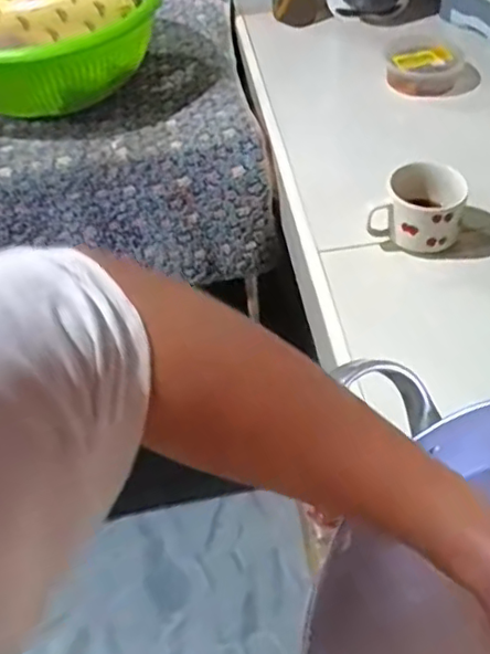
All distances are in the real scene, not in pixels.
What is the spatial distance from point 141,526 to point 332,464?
4.169 ft

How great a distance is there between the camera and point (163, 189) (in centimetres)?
87.8

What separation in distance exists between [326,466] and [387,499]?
1.34 inches

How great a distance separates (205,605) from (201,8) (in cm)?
114.0

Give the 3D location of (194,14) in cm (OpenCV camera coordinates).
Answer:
(-8.3, -53.5, 115.0)

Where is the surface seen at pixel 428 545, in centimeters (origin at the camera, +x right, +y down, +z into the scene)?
(8.5, 10.1, 30.1)

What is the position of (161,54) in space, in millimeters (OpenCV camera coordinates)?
(-125, -420, 1041)

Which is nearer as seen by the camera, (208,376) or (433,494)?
(208,376)

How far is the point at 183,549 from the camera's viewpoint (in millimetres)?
1449

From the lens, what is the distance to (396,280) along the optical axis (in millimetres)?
726

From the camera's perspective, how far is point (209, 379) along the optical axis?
0.269 m

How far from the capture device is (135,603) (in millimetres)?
1404

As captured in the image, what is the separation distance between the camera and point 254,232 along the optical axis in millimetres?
918

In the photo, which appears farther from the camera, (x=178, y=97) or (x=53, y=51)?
(x=178, y=97)

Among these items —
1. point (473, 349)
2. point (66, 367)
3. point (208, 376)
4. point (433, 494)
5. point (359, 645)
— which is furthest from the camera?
point (473, 349)

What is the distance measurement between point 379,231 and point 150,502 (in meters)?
0.986

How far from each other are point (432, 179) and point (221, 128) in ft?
1.045

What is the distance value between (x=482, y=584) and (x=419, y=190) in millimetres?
488

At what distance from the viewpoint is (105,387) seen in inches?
10.04

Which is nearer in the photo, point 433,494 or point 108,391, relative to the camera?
point 108,391

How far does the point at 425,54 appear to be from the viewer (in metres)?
0.924

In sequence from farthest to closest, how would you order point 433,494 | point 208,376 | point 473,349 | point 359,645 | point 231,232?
point 231,232 → point 473,349 → point 359,645 → point 433,494 → point 208,376

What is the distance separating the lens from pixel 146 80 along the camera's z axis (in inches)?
38.76
